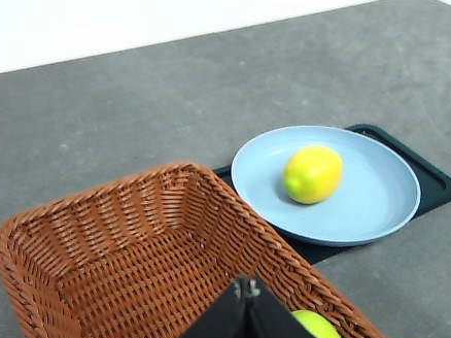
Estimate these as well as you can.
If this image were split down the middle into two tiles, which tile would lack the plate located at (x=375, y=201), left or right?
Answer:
Left
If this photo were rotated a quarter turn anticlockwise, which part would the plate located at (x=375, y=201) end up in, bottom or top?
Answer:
Top
